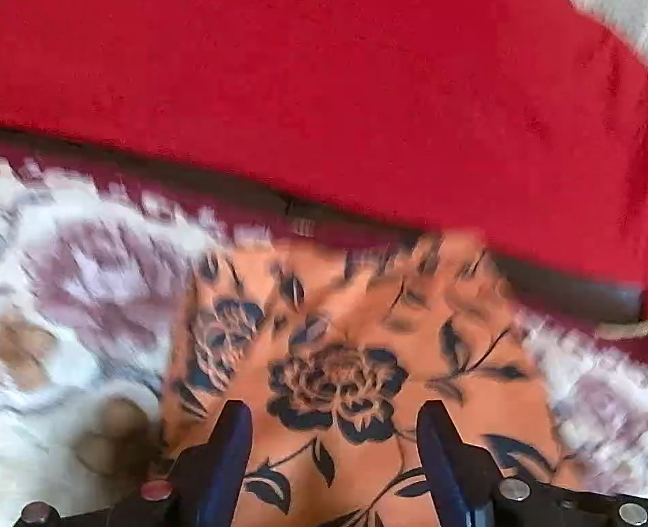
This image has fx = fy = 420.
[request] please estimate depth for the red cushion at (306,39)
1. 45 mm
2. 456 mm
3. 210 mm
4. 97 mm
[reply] 2
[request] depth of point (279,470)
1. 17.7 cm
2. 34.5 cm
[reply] 1
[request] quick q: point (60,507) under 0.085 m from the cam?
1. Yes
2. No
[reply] 2
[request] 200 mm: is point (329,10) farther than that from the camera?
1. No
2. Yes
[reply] 2
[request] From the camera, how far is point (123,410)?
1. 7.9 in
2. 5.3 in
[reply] 1
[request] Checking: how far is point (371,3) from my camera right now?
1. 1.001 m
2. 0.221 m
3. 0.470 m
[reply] 3
